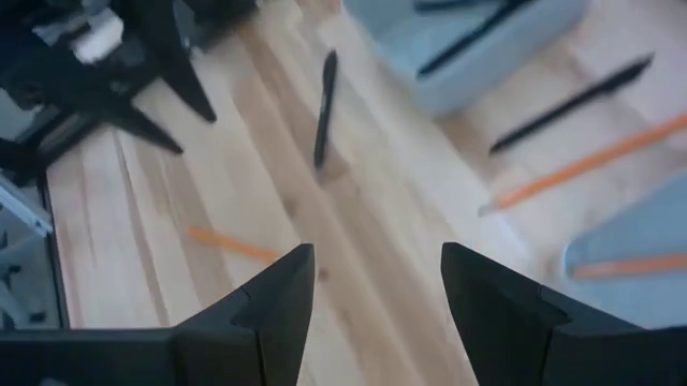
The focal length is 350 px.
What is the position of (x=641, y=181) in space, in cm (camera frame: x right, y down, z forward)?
(23.0, -1.0, 26.8)

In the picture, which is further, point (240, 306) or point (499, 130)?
point (499, 130)

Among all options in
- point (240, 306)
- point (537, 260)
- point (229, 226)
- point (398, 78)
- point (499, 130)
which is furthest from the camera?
point (229, 226)

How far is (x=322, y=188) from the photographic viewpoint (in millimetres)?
360

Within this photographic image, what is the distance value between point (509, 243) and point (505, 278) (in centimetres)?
23.3

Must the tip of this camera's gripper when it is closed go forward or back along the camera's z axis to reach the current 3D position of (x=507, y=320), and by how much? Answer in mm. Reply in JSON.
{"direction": "back", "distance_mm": 38}

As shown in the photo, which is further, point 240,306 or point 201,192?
point 201,192

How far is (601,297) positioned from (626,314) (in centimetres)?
1.7

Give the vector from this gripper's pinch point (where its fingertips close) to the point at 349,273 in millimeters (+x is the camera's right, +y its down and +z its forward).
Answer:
(-6, 55, 218)

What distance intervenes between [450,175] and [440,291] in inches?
4.07

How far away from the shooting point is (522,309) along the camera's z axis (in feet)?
0.215

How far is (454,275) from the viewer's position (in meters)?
0.097

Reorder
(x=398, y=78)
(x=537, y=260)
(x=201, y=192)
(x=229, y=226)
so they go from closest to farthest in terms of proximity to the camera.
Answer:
1. (x=537, y=260)
2. (x=398, y=78)
3. (x=229, y=226)
4. (x=201, y=192)

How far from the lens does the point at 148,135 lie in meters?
0.192

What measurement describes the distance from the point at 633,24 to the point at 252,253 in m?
0.410

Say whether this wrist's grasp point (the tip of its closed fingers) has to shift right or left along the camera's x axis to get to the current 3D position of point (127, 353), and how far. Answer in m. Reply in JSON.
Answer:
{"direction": "left", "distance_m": 0.033}

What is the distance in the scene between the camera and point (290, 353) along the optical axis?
8.0cm

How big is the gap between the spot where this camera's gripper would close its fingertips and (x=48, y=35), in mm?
185

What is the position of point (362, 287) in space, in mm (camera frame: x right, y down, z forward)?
(16, 85, 320)

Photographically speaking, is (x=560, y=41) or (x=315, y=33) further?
(x=315, y=33)

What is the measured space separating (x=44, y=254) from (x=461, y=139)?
558 mm

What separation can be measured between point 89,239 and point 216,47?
305 millimetres

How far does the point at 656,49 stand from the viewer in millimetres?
288

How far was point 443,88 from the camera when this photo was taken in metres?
0.280

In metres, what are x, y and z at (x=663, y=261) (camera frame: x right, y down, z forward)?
(0.229, 0.048, 0.248)

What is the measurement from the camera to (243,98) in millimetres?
428

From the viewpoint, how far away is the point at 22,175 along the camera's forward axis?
51.1 cm
